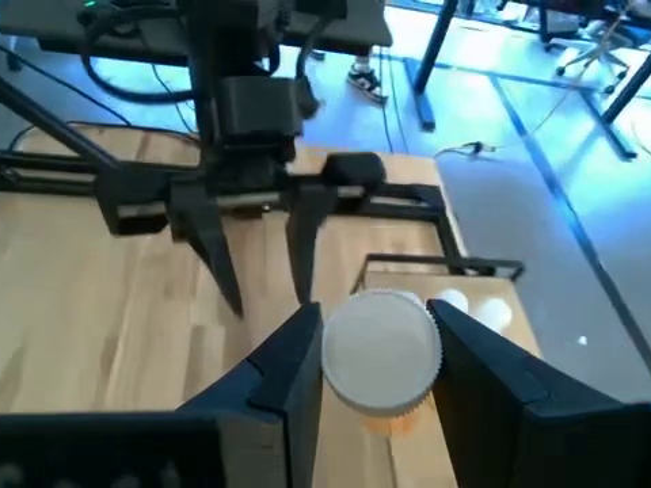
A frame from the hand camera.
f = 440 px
* **the point at (x=145, y=149) depth from viewpoint:** 78.1 cm
* **lens-to-point at (x=7, y=346) distance:** 53.0 cm
* **depth reading for the point at (x=479, y=351):** 7.6 cm
* **distance from the point at (x=479, y=351) to the point at (x=562, y=300):** 207.5 cm
* **depth of the point at (x=453, y=80):** 290.4 cm
* **depth of the point at (x=271, y=100):** 27.9 cm
